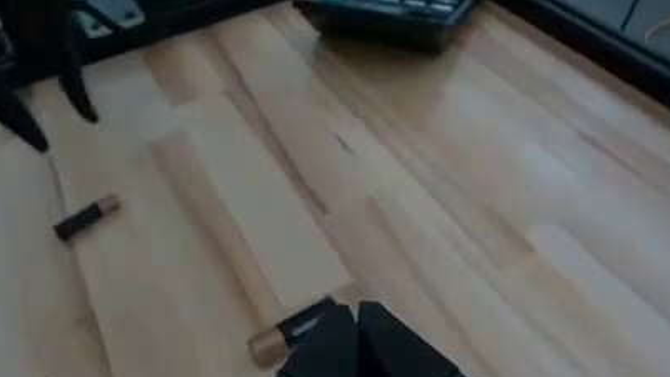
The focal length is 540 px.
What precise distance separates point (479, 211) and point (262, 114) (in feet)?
0.559

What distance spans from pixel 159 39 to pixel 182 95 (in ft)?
0.296

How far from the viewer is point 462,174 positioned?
350mm

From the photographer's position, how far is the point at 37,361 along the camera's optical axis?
263 millimetres

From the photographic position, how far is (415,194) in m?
0.339

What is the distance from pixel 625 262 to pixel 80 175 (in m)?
0.337

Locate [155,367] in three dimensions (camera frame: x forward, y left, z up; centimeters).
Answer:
(25.9, 8.9, -8.9)

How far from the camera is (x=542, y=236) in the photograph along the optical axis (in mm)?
313

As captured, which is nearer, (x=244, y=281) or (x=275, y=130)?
(x=244, y=281)

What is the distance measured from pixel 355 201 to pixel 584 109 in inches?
6.97

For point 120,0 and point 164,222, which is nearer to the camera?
point 164,222

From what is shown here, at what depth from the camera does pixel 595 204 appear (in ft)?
1.079

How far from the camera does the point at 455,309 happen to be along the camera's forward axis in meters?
0.280

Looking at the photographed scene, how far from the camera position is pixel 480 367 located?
25.7 centimetres

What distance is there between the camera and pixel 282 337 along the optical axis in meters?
0.261

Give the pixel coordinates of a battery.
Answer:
(289, 332)

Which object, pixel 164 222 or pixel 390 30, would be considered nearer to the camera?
pixel 164 222

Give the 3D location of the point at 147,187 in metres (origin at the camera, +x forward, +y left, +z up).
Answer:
(0.351, 0.124, 0.001)
